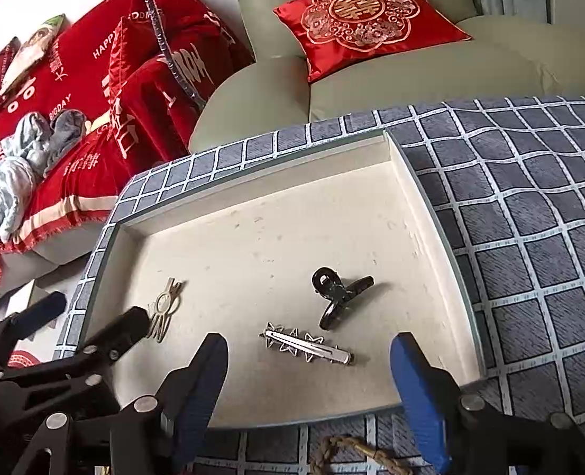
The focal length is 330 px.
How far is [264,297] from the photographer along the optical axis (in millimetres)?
228

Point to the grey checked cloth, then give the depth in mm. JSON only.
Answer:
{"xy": [581, 241], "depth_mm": 163}

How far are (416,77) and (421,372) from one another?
1.984 feet

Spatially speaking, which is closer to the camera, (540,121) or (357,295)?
(357,295)

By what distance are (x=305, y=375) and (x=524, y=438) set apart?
14.2 centimetres

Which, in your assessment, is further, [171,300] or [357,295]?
[171,300]

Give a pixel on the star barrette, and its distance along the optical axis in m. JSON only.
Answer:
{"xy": [309, 347], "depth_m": 0.189}

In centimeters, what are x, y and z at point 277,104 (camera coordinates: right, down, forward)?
(-3.1, -25.9, 59.7)

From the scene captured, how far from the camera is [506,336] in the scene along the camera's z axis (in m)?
0.154

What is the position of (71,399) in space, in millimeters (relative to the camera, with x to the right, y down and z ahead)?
(-91, 63, 97)

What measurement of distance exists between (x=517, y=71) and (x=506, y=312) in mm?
564

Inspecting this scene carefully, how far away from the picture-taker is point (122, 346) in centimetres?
14.6

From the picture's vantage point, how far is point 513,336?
15.2 cm

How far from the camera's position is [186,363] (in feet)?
0.705

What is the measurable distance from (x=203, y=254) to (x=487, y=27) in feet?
2.854

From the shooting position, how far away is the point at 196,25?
1.078 m

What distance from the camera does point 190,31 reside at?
103.2 cm

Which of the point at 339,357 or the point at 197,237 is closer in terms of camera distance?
the point at 339,357

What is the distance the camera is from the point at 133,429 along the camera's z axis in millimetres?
63
